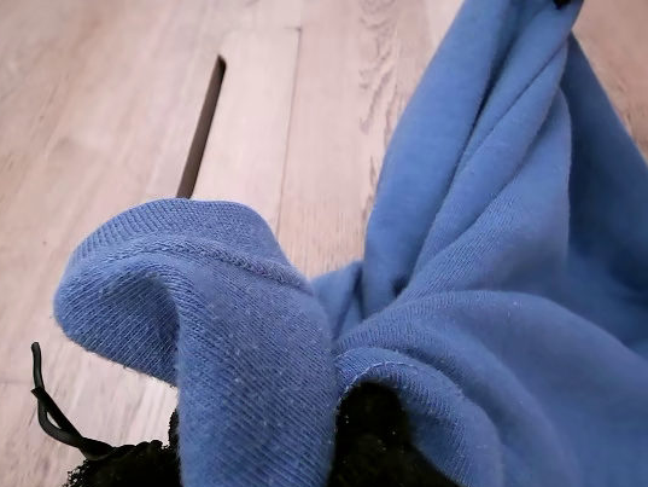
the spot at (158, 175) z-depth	346 mm
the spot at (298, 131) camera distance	364 mm
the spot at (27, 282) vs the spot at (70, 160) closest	The spot at (27, 282)
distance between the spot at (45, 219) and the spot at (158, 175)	96 mm
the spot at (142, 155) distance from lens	361 mm
